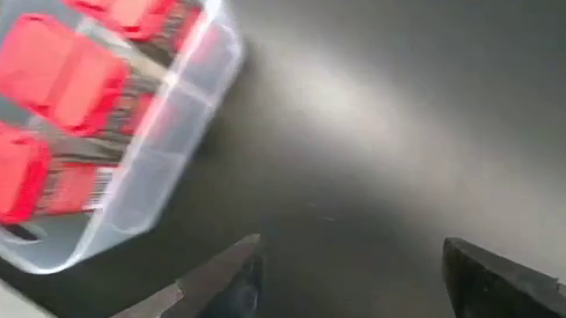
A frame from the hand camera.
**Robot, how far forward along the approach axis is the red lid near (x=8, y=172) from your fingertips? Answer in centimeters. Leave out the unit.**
8.9

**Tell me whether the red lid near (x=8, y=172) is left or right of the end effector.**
left

